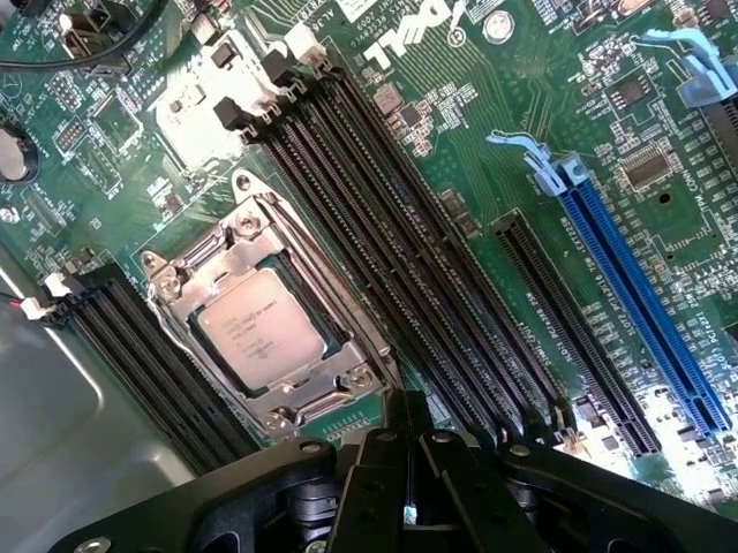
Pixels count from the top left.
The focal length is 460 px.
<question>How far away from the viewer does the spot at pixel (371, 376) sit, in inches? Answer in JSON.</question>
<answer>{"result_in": 6.6}</answer>
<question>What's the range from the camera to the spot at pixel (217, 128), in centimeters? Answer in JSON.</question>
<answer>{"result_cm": 15.6}</answer>
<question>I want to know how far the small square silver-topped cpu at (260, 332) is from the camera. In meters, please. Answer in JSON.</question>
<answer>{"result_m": 0.170}</answer>
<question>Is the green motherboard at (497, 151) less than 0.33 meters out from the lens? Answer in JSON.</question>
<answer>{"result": true}</answer>
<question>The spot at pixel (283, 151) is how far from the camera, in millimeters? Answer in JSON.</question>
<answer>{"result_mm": 147}</answer>
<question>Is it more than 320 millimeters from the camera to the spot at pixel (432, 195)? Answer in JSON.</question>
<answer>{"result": false}</answer>
